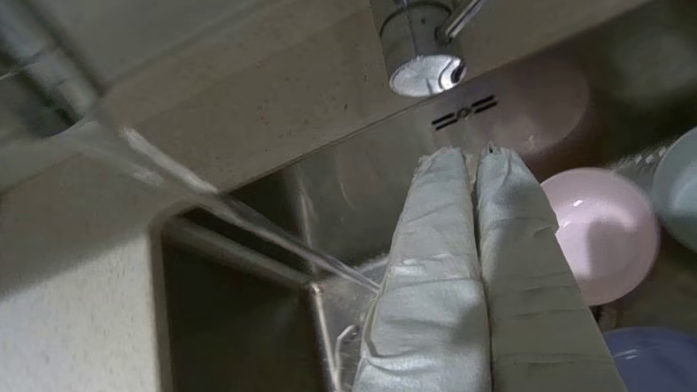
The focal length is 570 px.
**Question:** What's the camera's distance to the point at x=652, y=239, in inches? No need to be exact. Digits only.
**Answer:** 18

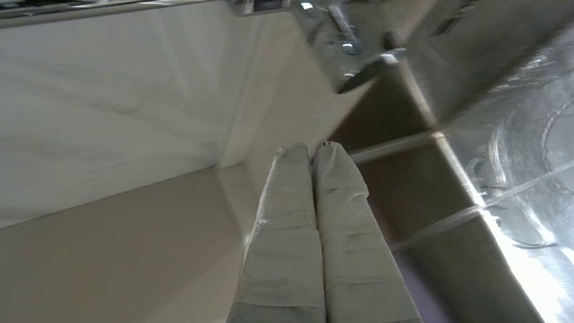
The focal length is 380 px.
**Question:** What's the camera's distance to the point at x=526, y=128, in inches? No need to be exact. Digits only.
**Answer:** 17

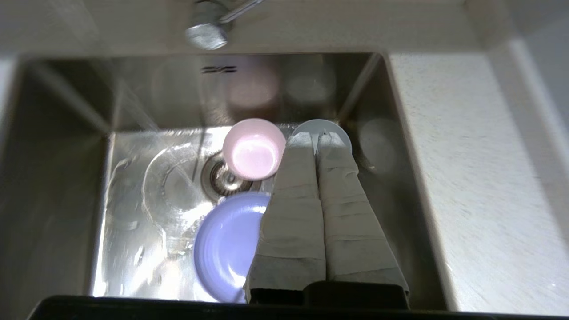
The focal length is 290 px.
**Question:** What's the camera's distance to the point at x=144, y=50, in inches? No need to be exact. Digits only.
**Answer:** 16

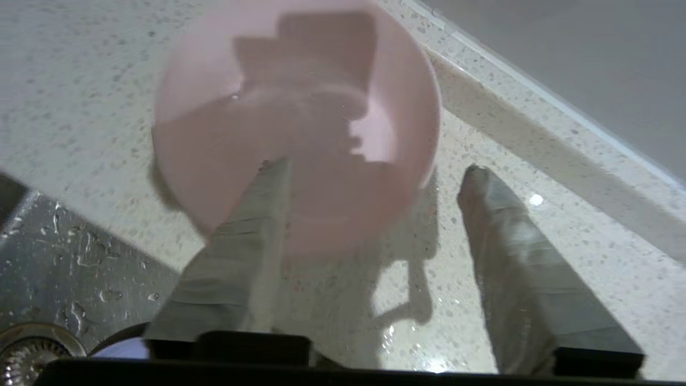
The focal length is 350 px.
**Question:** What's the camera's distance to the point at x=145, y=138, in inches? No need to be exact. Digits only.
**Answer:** 8

